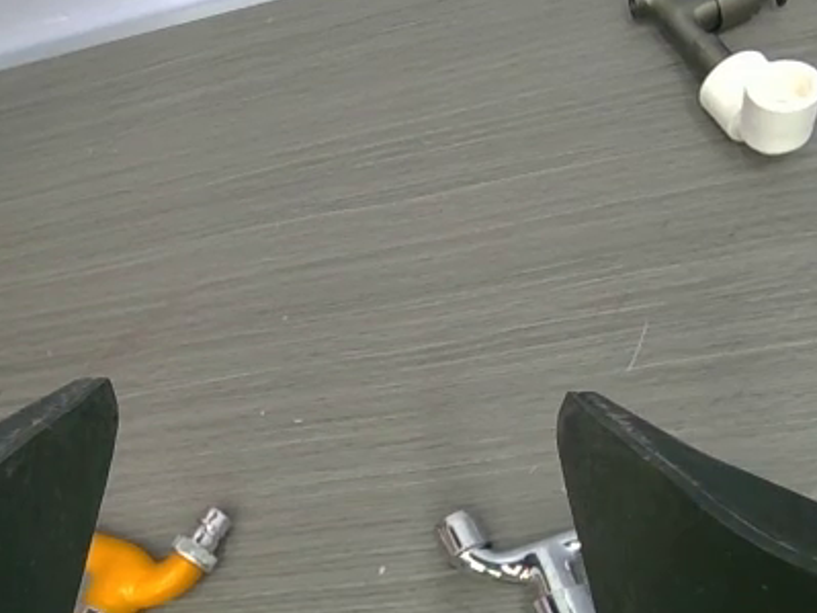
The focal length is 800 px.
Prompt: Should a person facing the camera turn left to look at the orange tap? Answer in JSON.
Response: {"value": "no"}

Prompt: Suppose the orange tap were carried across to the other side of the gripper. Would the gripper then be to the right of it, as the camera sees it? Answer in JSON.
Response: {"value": "no"}

